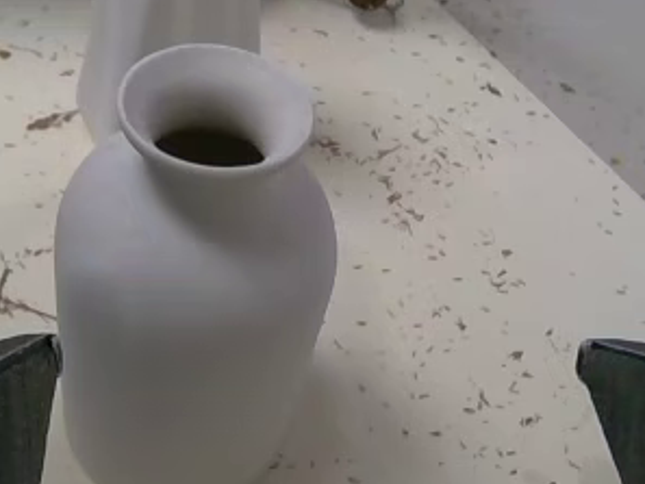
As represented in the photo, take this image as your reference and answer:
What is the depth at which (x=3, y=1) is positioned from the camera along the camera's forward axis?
1.420ft

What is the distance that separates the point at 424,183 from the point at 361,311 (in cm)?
9.0

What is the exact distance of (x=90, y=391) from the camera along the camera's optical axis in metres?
0.238

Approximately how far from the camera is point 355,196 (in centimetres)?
39.5

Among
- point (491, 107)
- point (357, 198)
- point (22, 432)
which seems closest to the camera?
point (22, 432)

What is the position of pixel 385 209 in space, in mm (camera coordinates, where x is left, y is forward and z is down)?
(-28, 395, -14)

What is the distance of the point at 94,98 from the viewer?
35.7 centimetres

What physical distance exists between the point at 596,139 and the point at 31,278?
0.989 ft

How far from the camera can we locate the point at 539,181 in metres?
0.434

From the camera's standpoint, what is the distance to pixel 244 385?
22.3 cm

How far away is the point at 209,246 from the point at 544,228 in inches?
9.84

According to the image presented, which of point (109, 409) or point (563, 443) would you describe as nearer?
point (109, 409)

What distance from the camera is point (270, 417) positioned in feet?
0.814

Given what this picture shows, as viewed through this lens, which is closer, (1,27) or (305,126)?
(305,126)

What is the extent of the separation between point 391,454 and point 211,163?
14.1cm

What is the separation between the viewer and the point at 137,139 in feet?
0.620

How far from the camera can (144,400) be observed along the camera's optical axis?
0.225m

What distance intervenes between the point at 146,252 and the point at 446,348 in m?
0.178

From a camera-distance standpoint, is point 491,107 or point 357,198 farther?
point 491,107

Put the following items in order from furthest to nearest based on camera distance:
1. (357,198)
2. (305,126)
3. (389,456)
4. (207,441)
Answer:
(357,198) > (389,456) > (207,441) > (305,126)

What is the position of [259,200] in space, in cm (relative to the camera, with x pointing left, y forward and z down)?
(1.5, 19.8, -0.9)

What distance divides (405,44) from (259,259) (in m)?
0.313

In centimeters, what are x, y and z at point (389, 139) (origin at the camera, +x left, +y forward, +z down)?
(-3.3, 42.9, -5.0)
